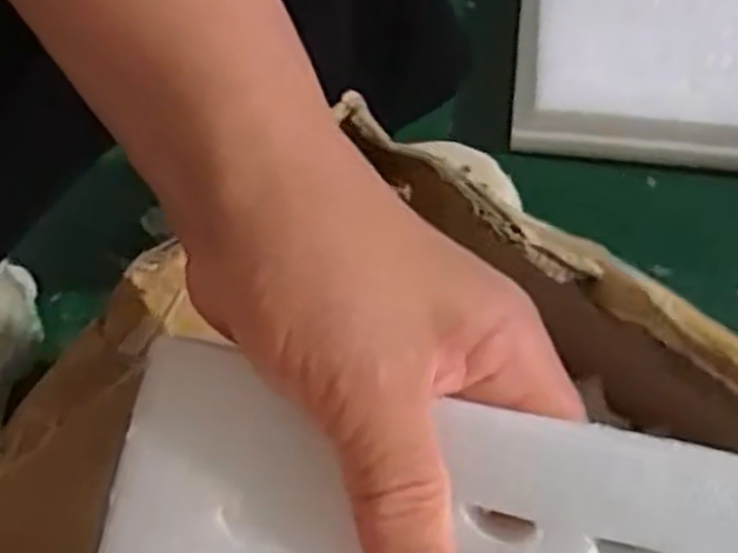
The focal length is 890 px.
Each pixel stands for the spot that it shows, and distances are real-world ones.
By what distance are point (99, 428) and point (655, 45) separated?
0.603 meters

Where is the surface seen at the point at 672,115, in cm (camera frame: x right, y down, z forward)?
(25.2, -13.3, 71.5)

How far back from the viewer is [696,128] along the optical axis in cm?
71.8

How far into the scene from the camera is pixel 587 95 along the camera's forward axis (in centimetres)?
73.0

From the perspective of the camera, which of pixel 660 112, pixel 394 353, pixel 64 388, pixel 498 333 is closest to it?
pixel 394 353

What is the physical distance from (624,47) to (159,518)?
64.0cm

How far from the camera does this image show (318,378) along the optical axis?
203mm

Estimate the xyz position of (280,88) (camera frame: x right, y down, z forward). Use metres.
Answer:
(-0.022, -0.048, 0.224)

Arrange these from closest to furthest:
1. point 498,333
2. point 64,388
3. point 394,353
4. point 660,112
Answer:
point 394,353 → point 498,333 → point 64,388 → point 660,112

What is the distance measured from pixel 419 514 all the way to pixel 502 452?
2.8cm

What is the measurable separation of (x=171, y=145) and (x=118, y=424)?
0.127 m

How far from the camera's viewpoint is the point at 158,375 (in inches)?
9.37

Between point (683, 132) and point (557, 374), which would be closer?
point (557, 374)

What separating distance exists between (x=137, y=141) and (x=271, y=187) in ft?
0.196

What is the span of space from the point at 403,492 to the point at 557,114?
57.8cm

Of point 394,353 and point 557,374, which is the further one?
point 557,374

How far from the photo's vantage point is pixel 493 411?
226 mm

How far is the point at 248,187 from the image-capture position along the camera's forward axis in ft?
0.700

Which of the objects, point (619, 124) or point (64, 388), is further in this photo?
point (619, 124)

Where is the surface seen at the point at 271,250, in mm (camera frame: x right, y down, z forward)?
(-22, -6, 208)

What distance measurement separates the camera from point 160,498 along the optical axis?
23.4cm

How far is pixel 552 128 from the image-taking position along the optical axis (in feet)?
2.442

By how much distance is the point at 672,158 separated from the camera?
752mm
